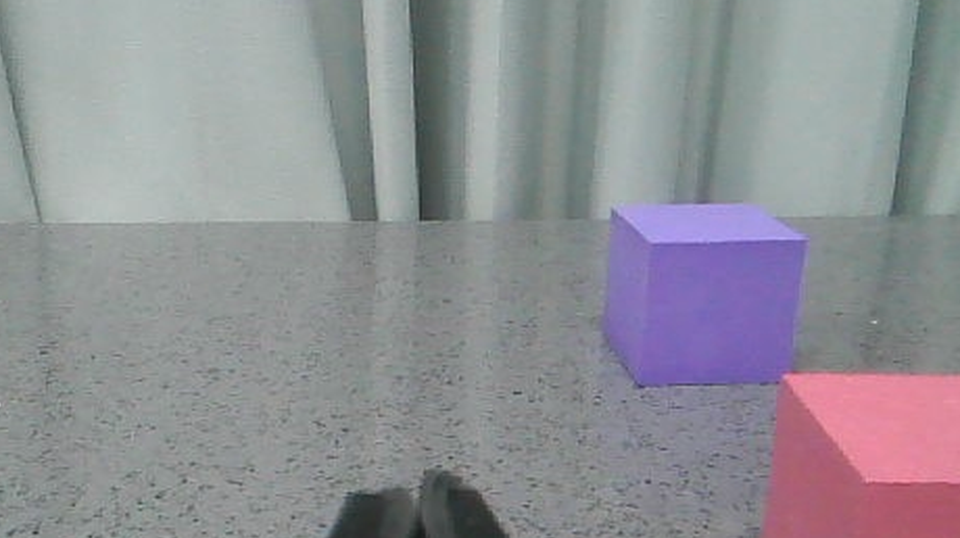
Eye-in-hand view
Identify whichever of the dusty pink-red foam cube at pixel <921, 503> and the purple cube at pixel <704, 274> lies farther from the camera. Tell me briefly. My answer is the purple cube.
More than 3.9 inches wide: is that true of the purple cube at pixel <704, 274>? no
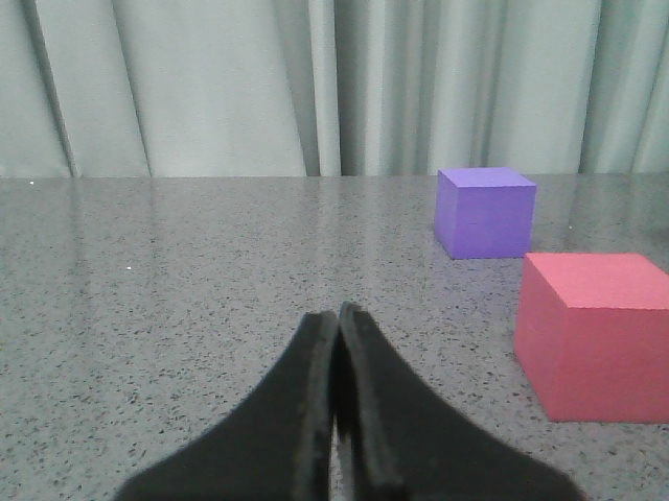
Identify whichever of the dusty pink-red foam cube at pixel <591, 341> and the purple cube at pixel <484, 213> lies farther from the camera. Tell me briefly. My answer is the purple cube.
